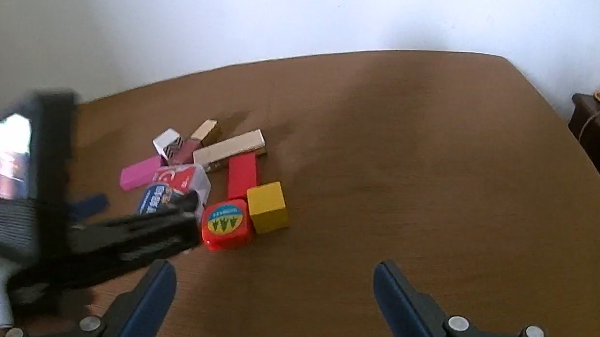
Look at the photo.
[request] Which direction, right or left as seen by the camera, moves the red block near <242, 167> horizontally farther from the pink block near <140, 174>?
[reply] right
[request] Approaching the pink block near <140, 174> to sweep it over to the yellow cube near <268, 213>: come at it from the right or left, in camera terms?
[reply] left
